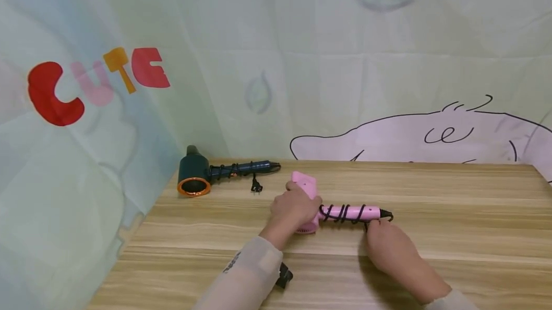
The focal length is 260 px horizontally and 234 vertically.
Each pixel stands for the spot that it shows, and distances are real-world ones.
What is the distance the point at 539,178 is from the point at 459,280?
1.374 feet

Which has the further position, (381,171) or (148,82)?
(381,171)

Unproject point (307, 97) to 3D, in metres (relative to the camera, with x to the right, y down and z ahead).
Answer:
(0.075, -0.149, 0.589)

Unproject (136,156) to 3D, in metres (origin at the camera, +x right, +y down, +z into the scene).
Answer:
(-0.303, 0.004, 0.598)

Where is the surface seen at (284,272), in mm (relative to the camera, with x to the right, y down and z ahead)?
(15, 217, 424)

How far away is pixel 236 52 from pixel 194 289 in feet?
1.713

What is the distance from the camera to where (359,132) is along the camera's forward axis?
0.640 meters

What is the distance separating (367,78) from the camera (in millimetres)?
535

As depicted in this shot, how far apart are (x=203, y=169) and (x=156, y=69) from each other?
27.3 centimetres

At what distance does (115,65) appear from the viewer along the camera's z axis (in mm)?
527

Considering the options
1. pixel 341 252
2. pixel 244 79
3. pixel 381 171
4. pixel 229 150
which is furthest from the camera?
pixel 229 150

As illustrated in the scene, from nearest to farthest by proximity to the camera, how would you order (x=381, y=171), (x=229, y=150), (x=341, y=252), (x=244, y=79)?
(x=341, y=252), (x=244, y=79), (x=381, y=171), (x=229, y=150)

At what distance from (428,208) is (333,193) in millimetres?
225

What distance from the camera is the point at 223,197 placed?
65.7 cm

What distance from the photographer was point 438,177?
0.633 metres

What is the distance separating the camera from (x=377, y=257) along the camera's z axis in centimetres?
42.8

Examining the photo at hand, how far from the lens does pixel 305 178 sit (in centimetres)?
61.6

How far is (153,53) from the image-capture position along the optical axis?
0.570 m

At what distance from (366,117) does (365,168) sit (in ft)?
0.540

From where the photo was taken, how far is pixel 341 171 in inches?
26.37

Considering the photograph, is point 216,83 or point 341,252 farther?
point 216,83

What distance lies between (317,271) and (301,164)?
1.039ft
